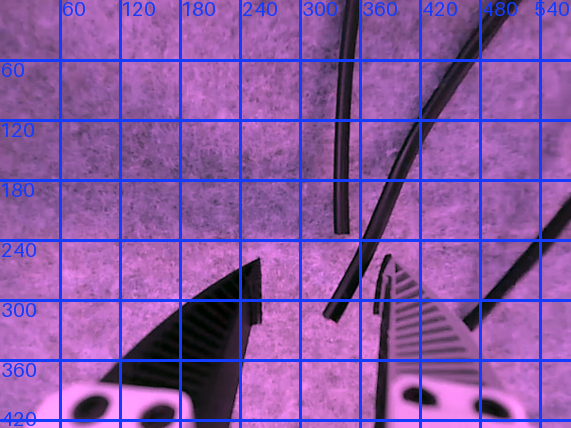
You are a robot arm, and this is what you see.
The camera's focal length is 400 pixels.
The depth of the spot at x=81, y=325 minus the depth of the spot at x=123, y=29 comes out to 3.3 cm.
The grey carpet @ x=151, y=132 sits 12.7 cm from the camera.
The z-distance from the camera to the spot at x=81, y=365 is 15.7 cm.
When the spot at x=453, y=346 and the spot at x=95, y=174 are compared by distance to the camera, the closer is the spot at x=453, y=346.
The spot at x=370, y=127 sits 12.5 cm from the camera.
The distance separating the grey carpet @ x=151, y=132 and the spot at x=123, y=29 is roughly 3.0 cm.
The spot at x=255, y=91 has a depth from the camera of 12.2 cm.
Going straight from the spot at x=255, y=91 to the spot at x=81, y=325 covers 10.7 cm.
